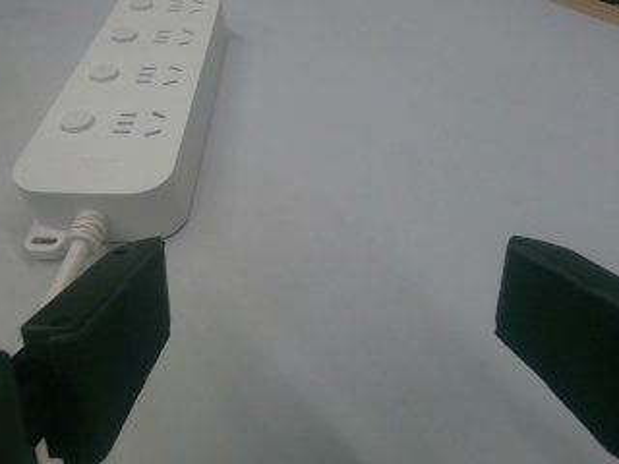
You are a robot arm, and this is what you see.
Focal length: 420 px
- Distance of the point at (x=538, y=238) from the lens (mm)?
- 210 mm.
- depth of the point at (x=598, y=229)
Give it in mm.
- 219 mm.
- For this image, determine the depth of the point at (x=12, y=345). Give it in mm.
- 152 mm.
- What is the distance between the camera and the point at (x=353, y=300) (mm)?
- 179 mm.
- Is the point at (x=556, y=205) nearer the camera than the point at (x=265, y=430), or is it the reverse?
- The point at (x=265, y=430).
